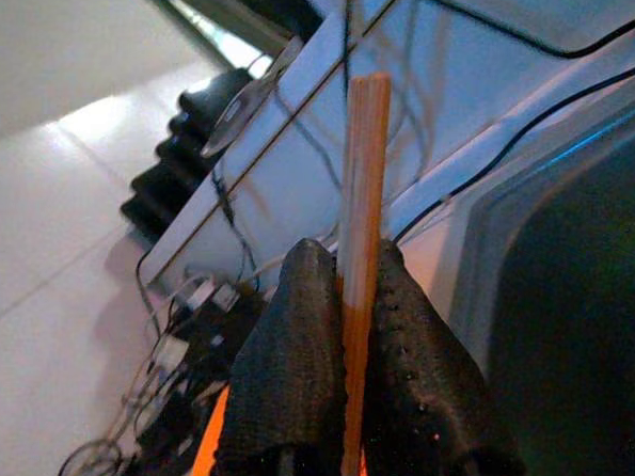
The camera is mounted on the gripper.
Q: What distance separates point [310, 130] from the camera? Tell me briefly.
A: Point [310, 130] has a depth from the camera of 0.516 metres.
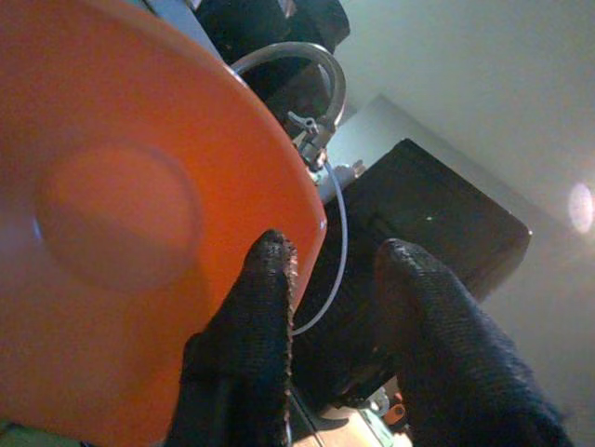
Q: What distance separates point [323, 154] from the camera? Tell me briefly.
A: Point [323, 154] has a depth from the camera of 0.417 metres.
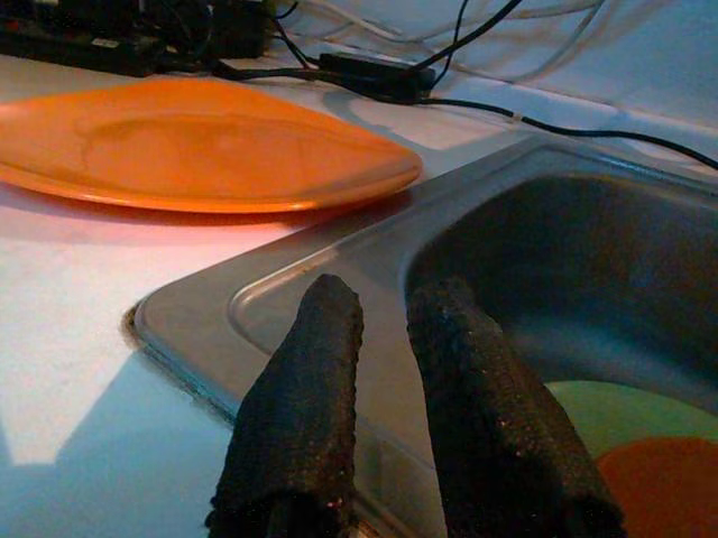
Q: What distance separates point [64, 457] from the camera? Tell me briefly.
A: Point [64, 457] has a depth from the camera of 0.109 metres.
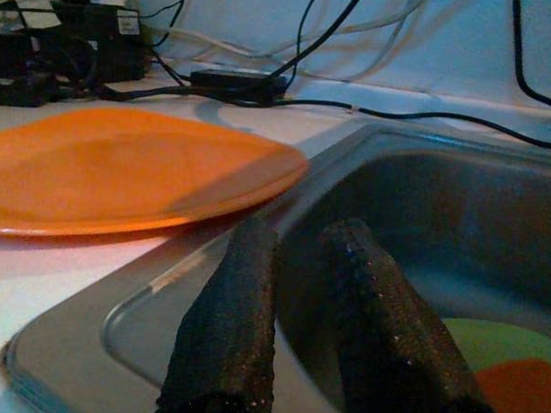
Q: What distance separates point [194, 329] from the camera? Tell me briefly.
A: Point [194, 329] has a depth from the camera of 0.065 metres.
